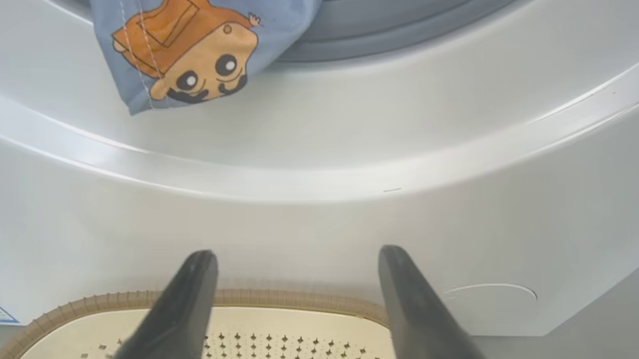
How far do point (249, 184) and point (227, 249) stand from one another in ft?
0.20

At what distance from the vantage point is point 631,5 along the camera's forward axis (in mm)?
176

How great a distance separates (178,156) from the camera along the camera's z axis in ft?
0.75

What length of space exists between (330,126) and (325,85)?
2.6 centimetres

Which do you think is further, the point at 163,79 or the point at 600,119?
the point at 600,119

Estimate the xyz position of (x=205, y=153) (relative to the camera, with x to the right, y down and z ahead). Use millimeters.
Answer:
(-64, -14, 229)

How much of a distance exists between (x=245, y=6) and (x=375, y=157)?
112 mm

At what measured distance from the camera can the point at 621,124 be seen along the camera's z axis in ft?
0.66

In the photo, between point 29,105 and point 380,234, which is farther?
point 380,234

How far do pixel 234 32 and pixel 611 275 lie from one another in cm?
33.5

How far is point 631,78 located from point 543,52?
0.05m

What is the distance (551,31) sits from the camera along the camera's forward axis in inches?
7.30

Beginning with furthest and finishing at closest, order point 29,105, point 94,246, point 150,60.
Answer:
point 94,246
point 29,105
point 150,60

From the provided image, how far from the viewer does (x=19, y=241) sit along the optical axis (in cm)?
25.7

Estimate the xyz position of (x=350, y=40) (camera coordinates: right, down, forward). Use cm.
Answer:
(1.4, -6.1, 18.3)

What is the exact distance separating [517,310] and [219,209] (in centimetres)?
28.6

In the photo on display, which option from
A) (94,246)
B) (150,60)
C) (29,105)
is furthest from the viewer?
(94,246)

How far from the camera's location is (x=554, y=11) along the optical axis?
0.18 m

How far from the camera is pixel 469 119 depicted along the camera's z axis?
8.61 inches

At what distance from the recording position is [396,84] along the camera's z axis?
20.5 centimetres

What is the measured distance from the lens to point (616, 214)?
0.26 meters

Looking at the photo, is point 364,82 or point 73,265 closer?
point 364,82

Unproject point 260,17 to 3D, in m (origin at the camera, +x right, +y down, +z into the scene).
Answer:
(-0.023, -0.063, 0.161)
